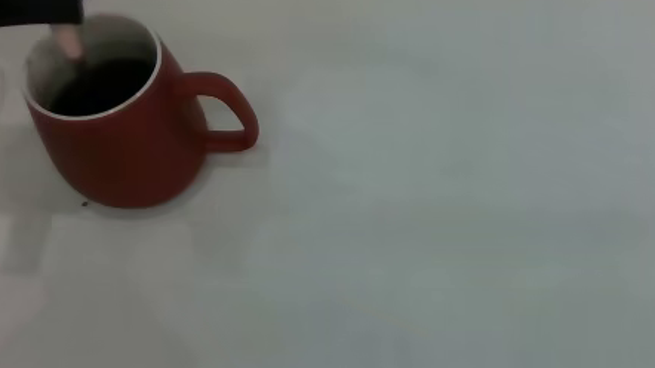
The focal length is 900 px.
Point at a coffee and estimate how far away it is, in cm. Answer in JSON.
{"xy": [100, 88], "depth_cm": 55.4}
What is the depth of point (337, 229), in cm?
55.5
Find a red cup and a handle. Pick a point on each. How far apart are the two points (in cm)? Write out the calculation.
Red cup: at (132, 155), depth ≈ 52.3 cm
Handle: at (215, 85), depth ≈ 53.4 cm
Offset in the image plane ≈ 6.2 cm
Depth offset = 53.4 - 52.3 = 1.1 cm
Distance = √(offset in the image plane² + depth offset²) = √(6.2² + 1.1²) = 6.3 cm
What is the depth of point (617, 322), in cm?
52.1
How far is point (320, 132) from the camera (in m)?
0.59
